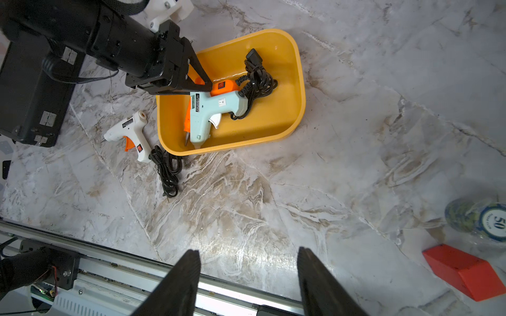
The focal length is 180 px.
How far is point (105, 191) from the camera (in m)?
0.40
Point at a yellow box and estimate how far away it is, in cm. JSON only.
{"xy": [273, 119], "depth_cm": 31.2}
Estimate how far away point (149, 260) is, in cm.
34.9
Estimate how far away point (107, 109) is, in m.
0.43
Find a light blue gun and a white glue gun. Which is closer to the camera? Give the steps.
Light blue gun: pixel (208, 107), depth ≈ 29.6 cm
White glue gun: pixel (129, 127), depth ≈ 37.9 cm
Compare the depths: 29.6 < 37.9
Closer: light blue gun
